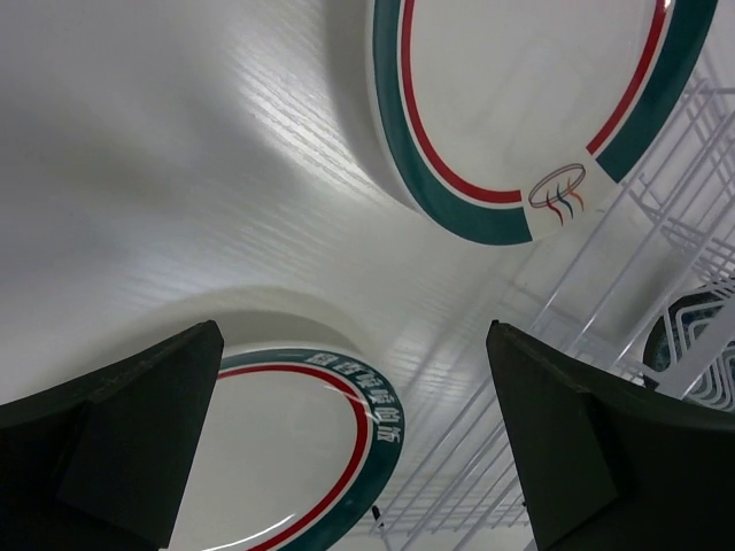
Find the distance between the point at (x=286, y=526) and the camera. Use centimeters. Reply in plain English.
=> The point at (x=286, y=526) lies at roughly 29.3 centimeters from the camera.
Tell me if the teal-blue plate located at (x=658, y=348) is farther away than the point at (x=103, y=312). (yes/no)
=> Yes
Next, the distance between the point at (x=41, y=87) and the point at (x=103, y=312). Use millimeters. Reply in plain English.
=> distance from the point at (x=41, y=87) to the point at (x=103, y=312) is roughly 84 millimeters
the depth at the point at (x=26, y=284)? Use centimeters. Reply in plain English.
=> Relative to the camera, the point at (x=26, y=284) sits at a depth of 16.1 centimeters.
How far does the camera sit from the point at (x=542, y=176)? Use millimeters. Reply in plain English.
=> The estimated depth of the point at (x=542, y=176) from the camera is 254 millimeters.
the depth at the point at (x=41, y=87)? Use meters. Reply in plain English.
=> The camera sees the point at (x=41, y=87) at a depth of 0.138 meters.
